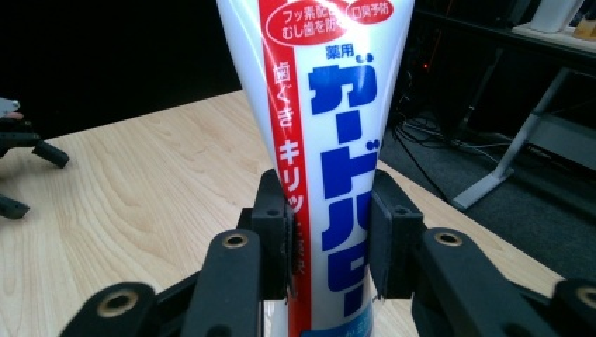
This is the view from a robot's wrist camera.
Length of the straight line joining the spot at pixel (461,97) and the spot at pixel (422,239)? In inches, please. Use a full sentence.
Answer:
distance from the spot at pixel (461,97) to the spot at pixel (422,239) is roughly 80.1 inches
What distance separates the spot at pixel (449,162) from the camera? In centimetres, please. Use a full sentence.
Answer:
From where the picture was taken, the spot at pixel (449,162) is about 164.8 centimetres away.
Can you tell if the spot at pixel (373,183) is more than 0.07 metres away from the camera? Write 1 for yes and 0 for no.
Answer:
1
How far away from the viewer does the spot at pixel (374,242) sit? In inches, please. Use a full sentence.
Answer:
The range from the camera to the spot at pixel (374,242) is 3.3 inches.
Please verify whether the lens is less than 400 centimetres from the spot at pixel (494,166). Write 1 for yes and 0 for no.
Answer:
1
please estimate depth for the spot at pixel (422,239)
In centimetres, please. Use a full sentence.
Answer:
Measured from the camera, the spot at pixel (422,239) is 6.7 centimetres away.
